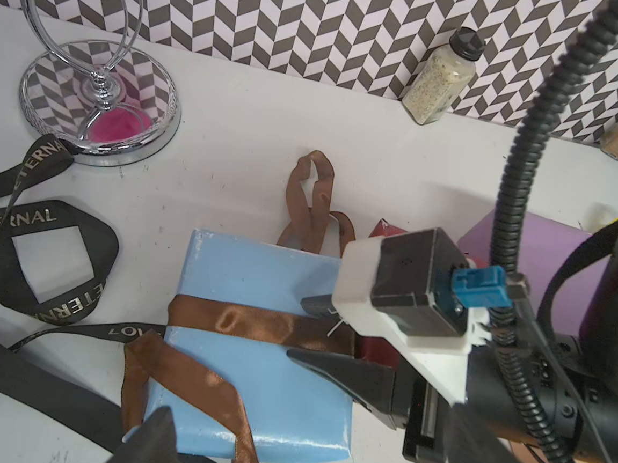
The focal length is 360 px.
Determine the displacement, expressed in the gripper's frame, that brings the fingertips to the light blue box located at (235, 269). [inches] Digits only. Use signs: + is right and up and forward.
[-1.3, -3.0, 6.1]
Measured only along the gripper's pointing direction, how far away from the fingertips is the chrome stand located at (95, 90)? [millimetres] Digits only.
331
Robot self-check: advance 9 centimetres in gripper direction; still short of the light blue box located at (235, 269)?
Yes
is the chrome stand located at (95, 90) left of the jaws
Yes
